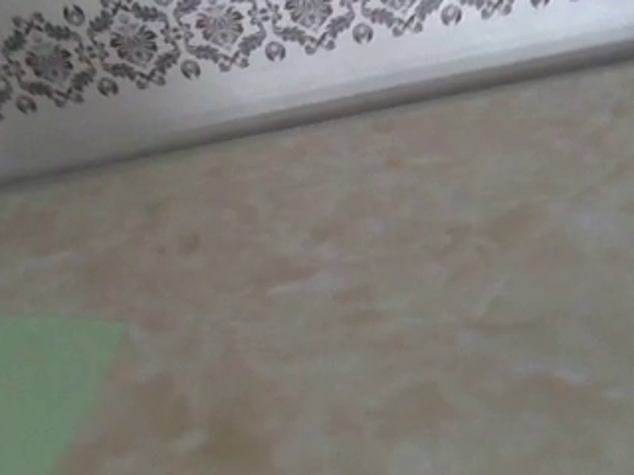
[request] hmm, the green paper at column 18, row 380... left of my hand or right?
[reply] left
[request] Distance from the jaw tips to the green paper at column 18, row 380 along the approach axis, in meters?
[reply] 0.252 metres
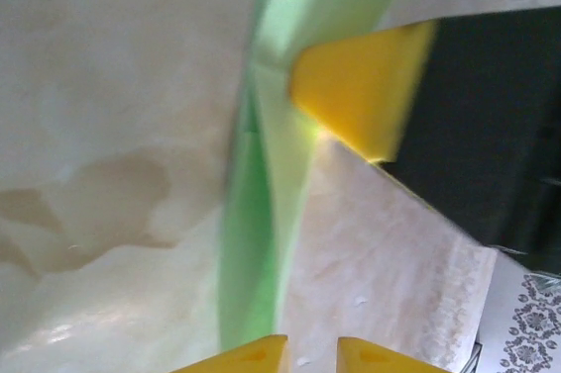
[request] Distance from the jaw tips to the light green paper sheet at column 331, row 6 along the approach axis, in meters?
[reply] 0.092 metres
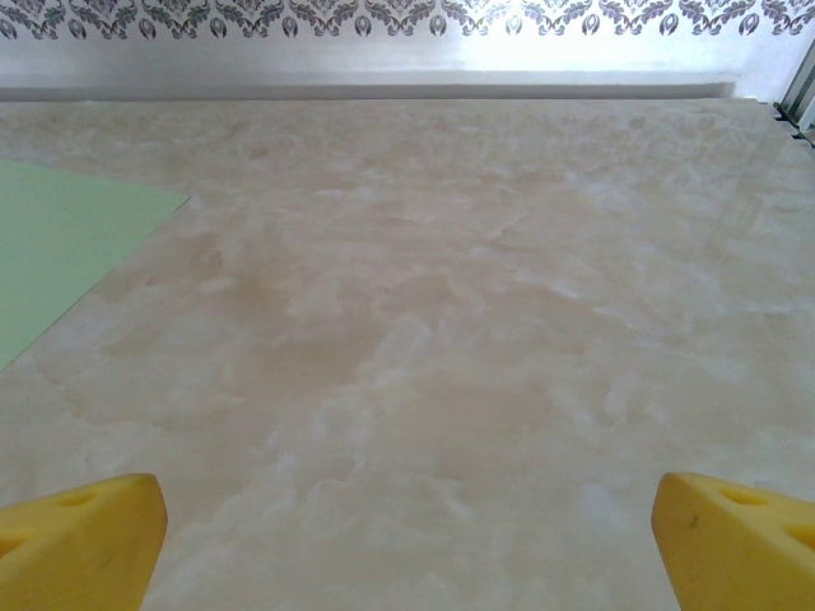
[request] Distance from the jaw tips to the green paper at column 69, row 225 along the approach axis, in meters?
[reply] 0.221 metres
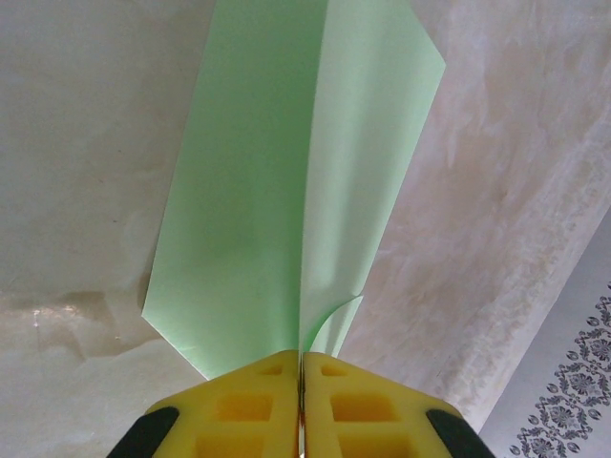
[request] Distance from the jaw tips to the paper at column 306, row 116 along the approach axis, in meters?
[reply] 0.044 metres
